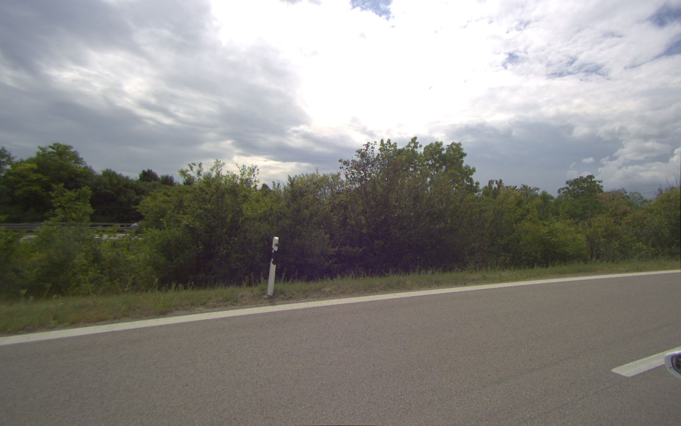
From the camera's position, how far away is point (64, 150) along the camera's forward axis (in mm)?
52649

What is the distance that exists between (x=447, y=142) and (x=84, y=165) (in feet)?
192

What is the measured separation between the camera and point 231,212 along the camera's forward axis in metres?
11.9

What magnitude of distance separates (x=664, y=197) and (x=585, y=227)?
7192mm

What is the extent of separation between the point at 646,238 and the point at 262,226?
71.0 feet

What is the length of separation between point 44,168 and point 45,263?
55702 mm

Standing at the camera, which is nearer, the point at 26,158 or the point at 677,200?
the point at 677,200

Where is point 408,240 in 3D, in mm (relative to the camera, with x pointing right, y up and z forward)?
(2491, -916, 13392)

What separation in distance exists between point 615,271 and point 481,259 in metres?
7.32

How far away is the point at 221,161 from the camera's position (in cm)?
1408

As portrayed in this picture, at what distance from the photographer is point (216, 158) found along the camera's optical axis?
46.1 ft

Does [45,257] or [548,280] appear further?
[45,257]

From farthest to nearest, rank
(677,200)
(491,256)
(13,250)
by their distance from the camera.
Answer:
(677,200)
(491,256)
(13,250)

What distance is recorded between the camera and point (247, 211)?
14783 mm

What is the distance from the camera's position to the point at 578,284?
793 centimetres

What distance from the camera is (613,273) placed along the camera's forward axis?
9488 mm

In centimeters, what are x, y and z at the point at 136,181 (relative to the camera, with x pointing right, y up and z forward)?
(-3641, 577, 6140)

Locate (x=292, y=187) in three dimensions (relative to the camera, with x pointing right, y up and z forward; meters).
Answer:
(-2.45, 1.32, 17.04)

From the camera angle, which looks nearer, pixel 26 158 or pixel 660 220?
pixel 660 220

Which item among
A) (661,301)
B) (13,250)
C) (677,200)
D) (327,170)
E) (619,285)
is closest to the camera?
(661,301)

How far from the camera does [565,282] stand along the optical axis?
822 centimetres

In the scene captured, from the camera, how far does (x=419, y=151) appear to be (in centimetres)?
2424

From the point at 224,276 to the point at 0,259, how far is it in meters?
6.09
